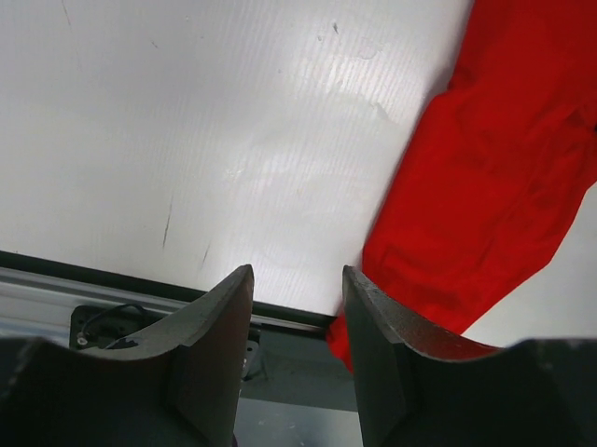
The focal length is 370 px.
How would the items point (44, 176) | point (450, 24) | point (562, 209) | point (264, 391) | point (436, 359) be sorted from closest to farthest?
point (436, 359) → point (450, 24) → point (44, 176) → point (562, 209) → point (264, 391)

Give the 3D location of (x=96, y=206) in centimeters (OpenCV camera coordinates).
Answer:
(-16.7, -2.2, 32.3)

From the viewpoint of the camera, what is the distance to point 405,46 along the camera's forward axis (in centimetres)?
27.0

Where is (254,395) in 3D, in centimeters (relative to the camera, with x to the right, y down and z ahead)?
(-4.8, 22.0, 49.8)

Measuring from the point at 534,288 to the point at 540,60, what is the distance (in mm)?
268

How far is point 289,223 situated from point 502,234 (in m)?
0.206

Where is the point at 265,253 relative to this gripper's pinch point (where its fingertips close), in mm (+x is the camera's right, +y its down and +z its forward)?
(-23, 5, 219)

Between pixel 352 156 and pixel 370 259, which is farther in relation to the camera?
pixel 370 259

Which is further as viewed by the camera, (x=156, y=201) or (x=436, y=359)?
(x=156, y=201)

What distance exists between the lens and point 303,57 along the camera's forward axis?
270 mm

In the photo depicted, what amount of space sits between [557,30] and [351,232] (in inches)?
8.77

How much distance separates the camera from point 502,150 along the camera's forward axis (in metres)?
0.307

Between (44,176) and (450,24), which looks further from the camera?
(44,176)

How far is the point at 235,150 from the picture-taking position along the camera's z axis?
30.5 centimetres

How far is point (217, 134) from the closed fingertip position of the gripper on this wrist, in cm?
18.4

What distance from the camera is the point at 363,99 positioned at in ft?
0.951

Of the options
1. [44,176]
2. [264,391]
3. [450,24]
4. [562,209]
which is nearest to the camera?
[450,24]

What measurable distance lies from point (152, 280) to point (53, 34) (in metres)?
0.220

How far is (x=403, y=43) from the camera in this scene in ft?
0.882

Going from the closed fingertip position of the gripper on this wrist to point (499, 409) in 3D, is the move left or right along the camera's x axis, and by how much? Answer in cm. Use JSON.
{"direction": "right", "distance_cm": 2.5}

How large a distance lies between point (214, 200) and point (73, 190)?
0.116 m

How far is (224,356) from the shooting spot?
0.328 ft

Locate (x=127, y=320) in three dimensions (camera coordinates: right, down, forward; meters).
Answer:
(-0.171, 0.094, 0.393)

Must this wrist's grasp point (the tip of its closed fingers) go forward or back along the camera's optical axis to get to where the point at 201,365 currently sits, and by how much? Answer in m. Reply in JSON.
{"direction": "back", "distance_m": 0.071}

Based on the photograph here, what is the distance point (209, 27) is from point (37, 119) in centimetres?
14.7

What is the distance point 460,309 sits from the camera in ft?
1.343

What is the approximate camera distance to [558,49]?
10.52 inches
